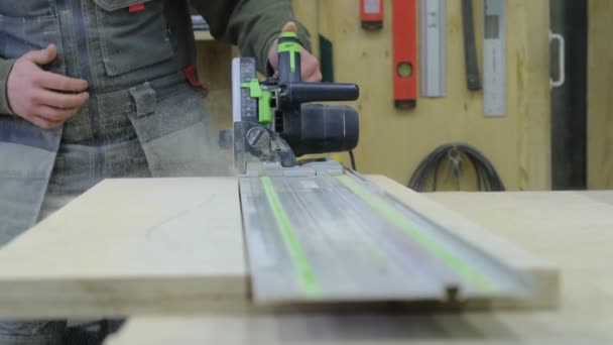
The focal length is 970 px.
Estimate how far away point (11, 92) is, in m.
1.80
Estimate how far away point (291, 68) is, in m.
1.74
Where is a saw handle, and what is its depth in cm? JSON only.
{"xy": [316, 93], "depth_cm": 171.3}
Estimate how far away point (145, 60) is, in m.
1.96
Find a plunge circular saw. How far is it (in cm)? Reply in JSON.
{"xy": [287, 112], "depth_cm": 174.2}
